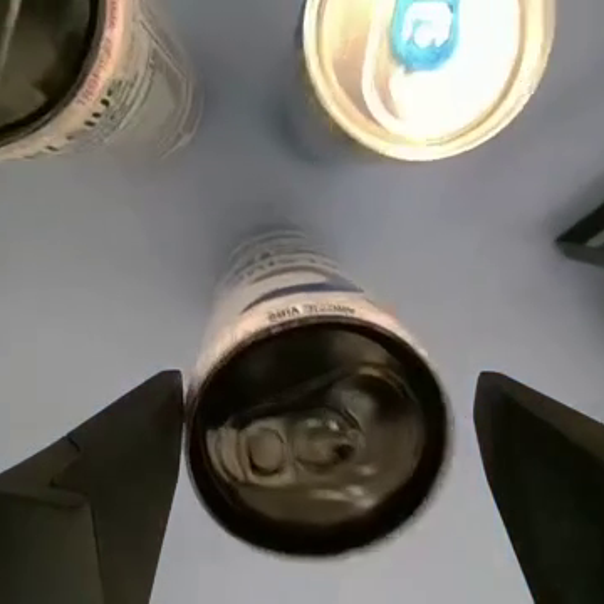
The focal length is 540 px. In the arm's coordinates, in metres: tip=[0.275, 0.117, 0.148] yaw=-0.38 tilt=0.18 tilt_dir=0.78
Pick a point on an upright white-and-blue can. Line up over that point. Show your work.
Upright white-and-blue can: at (321, 440)
Going straight down, the gripper lands at: (336, 396)
Offset right in the image ≈ -0.003 m
Offset up in the image ≈ -0.008 m
Image right, in the arm's axes = (cos(yaw), sin(yaw)) = (cos(-0.38), sin(-0.38)) = (0.929, -0.371)
Image up, in the arm's axes = (-sin(yaw), cos(yaw)) = (0.371, 0.929)
Move = offset right × image right + offset up × image up = -0.003 × (0.929, -0.371) + (-0.008) × (0.371, 0.929) = (-0.006, -0.006) m
Goal = tip + move = (0.275, 0.117) + (-0.006, -0.006) = (0.269, 0.111) m
Distance to move = √((-0.006)² + (-0.006)²) = 0.008 m
Already lined up (within 0.02 m)? 0.008 < 0.02, so yes
